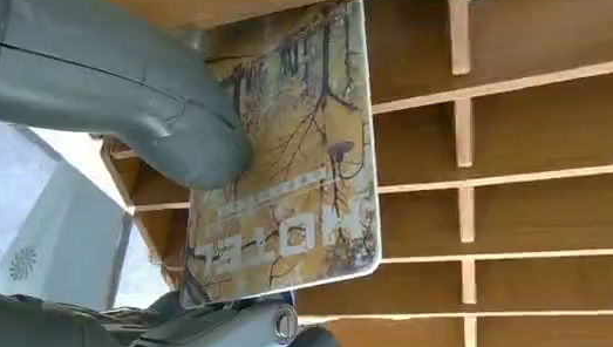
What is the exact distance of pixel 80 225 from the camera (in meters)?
1.282

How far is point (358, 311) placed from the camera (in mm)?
187

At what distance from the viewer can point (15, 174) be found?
6.236ft

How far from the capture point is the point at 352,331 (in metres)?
0.209

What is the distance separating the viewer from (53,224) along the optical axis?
4.069 feet

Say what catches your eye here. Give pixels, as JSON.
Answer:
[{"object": "yellow-brown printed card", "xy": [299, 151]}]

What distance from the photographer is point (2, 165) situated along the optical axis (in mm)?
1847

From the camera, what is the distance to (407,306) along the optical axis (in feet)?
0.602

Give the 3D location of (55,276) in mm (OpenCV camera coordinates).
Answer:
(-628, 256, 1182)

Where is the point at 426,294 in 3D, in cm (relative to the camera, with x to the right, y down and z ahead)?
(4.2, 4.3, 18.5)

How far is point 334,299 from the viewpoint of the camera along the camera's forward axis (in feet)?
0.629
